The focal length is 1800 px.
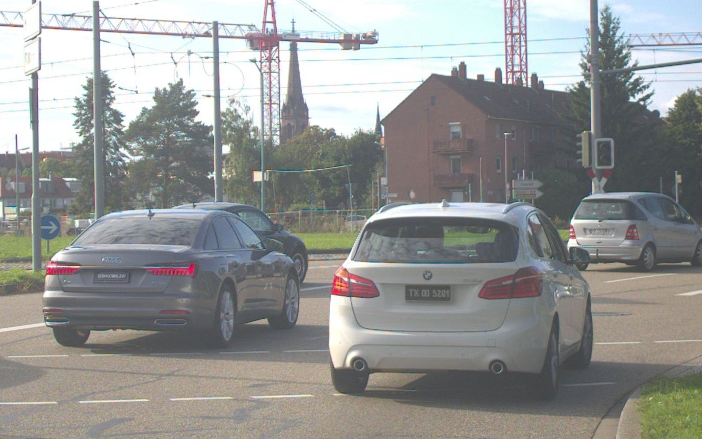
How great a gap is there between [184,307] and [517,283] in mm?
5121

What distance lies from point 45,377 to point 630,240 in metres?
20.5

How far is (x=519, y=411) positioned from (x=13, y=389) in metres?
4.22

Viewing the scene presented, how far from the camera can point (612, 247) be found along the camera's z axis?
34.8 meters

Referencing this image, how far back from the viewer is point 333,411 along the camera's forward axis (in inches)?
531

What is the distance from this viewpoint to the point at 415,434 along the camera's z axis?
486 inches

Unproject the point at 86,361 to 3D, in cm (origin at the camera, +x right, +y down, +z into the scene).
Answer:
(-255, 135, 1726)

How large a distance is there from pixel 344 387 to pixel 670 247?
22277 mm

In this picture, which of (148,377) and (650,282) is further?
(650,282)

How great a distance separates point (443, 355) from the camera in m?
13.4

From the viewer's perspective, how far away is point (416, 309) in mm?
13499

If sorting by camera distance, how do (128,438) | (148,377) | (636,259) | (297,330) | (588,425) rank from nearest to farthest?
1. (128,438)
2. (588,425)
3. (148,377)
4. (297,330)
5. (636,259)

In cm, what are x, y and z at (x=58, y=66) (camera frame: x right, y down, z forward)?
(-505, -262, 3097)

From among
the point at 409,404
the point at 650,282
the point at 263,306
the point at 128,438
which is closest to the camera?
the point at 128,438

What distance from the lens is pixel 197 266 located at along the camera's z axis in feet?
58.2

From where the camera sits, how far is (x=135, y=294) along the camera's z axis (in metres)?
17.7

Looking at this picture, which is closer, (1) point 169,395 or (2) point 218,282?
(1) point 169,395

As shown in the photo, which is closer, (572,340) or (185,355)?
(572,340)

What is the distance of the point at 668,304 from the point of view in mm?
26045

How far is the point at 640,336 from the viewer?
20437mm

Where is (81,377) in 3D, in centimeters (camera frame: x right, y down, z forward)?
(-237, 138, 1572)

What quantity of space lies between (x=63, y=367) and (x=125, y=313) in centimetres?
112

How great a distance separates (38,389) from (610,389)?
15.7 feet
